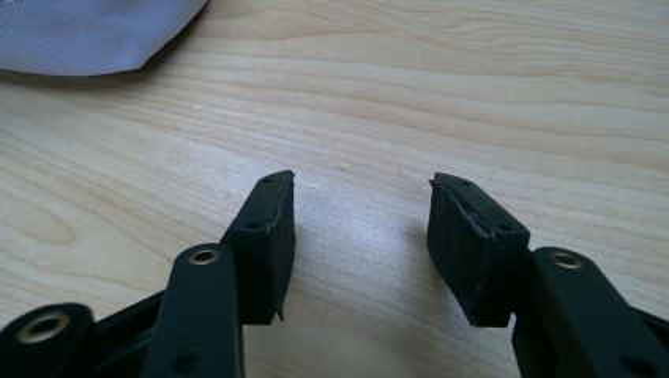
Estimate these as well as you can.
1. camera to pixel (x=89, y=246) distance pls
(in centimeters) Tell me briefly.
The depth of pixel (x=89, y=246) is 10.9 centimeters.
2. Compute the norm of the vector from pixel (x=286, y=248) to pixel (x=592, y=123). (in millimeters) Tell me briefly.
Straight-line distance, pixel (x=286, y=248) to pixel (x=592, y=123): 132 millimeters.
